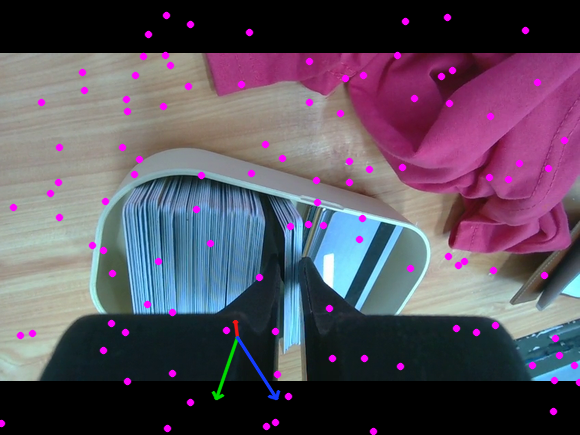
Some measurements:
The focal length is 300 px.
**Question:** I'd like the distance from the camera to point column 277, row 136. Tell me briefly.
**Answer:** 16.9 centimeters from the camera.

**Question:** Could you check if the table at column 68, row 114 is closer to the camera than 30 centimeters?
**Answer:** Yes.

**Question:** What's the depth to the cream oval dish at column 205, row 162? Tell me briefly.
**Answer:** Around 13.7 centimeters.

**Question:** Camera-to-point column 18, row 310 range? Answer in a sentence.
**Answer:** The camera is 17.8 centimeters from point column 18, row 310.

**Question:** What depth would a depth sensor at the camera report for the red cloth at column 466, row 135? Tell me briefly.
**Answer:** Maybe 12.6 centimeters.

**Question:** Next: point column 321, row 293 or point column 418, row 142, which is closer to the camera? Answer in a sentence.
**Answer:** Pretty sure it's point column 321, row 293.

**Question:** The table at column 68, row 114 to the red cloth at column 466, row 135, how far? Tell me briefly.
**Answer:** Looks like 18.1 centimeters.

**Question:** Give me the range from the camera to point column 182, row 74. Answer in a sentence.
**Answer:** I'd estimate 14.2 centimeters.

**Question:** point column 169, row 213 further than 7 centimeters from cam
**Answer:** Yes.

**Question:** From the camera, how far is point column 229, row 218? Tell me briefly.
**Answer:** About 12.5 centimeters.

